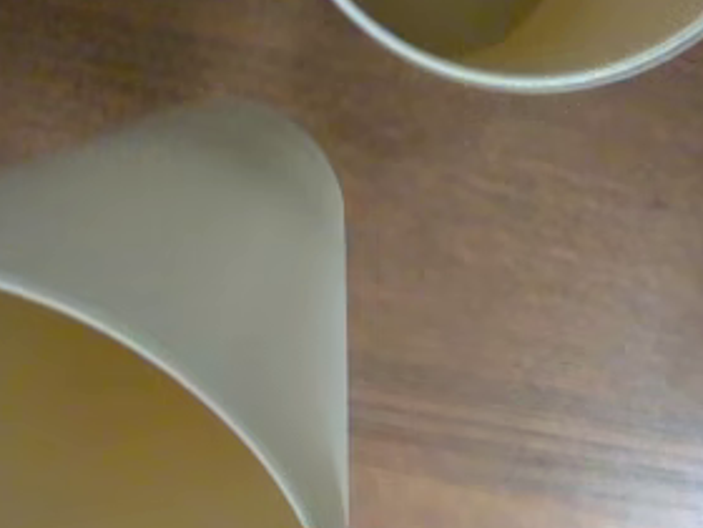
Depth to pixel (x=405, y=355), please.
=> about 31.9cm
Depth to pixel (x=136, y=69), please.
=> about 29.9cm
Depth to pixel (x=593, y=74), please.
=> about 13.4cm
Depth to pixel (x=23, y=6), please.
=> about 29.6cm
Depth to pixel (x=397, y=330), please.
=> about 31.7cm
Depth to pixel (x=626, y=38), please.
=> about 14.8cm
